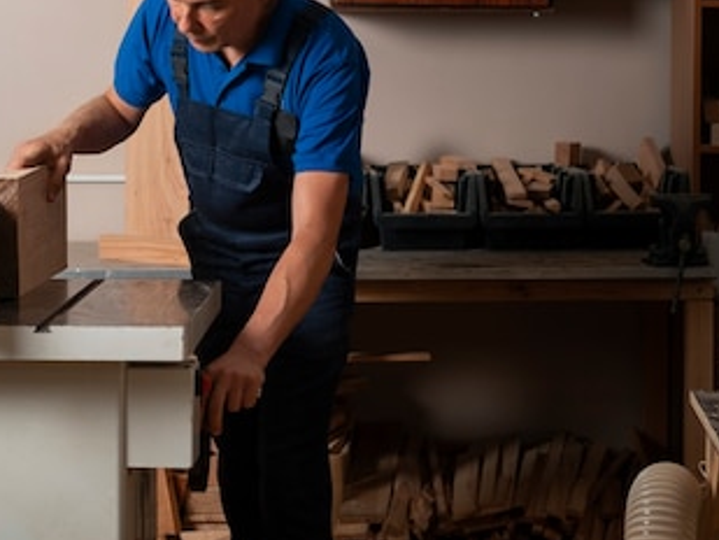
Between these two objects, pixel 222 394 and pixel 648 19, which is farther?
pixel 648 19

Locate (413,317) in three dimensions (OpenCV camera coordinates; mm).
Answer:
(148, 132, 4824)

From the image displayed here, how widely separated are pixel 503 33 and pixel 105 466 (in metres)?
2.47

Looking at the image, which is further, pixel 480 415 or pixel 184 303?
pixel 480 415

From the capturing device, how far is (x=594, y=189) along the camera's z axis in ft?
14.7

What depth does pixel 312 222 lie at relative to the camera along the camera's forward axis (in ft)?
9.88

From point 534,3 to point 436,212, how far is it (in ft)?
2.01

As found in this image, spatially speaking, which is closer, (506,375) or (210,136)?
(210,136)

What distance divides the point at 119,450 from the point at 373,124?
2277mm

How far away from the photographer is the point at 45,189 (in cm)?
301

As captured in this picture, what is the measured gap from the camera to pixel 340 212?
121 inches

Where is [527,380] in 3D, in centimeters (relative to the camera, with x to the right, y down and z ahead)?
(47, 31, 487)

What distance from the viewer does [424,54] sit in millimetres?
4732

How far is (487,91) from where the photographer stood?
15.6 feet

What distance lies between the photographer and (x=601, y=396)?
489 cm

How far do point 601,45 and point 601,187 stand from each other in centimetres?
49

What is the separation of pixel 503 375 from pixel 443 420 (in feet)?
0.69

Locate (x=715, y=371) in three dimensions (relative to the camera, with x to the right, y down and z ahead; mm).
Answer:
(923, 262, 4577)

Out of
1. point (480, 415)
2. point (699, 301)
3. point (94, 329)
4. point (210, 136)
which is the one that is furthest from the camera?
point (480, 415)

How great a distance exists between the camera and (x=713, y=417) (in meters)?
2.70

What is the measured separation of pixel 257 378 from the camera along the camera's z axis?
9.28 ft

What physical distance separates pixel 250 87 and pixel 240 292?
42 cm

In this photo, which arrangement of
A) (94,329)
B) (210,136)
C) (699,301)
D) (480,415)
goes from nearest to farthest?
(94,329)
(210,136)
(699,301)
(480,415)
